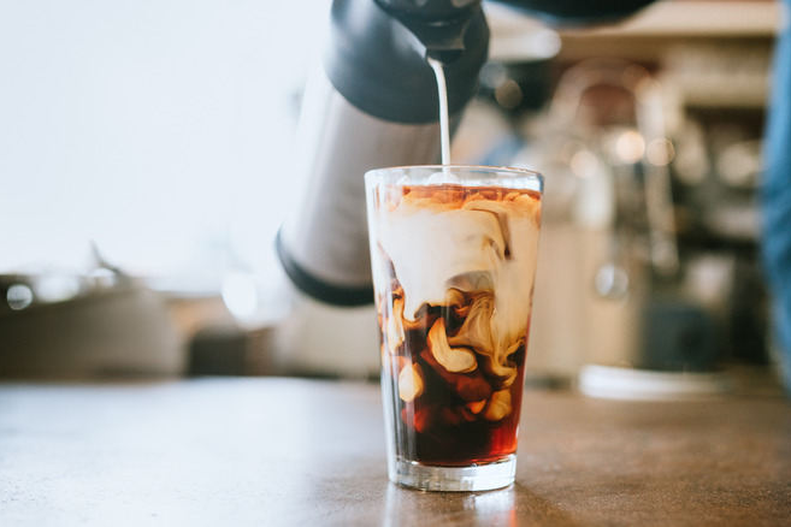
> Which would the camera see as farther away: the cup or point (609,5)?
That would be point (609,5).
> Camera-to-glass base range?
The depth is 50.1 cm.
> Give the depth of the glass rim relative to the camera.
I'd estimate 49.7 cm.
> In this picture, how far from the camera is point (346,30)?
Around 56.7 cm.
> Compute the depth of point (437,326) in camera coordinates.
Close to 50.0 cm.
> What's the camera's distance to point (464,444)?
Point (464,444) sits about 50.2 cm away.
> In the actual world, the cup at (454,317) is how far from the glass rim at (460,172)?
Somewhere around 6.8 cm.
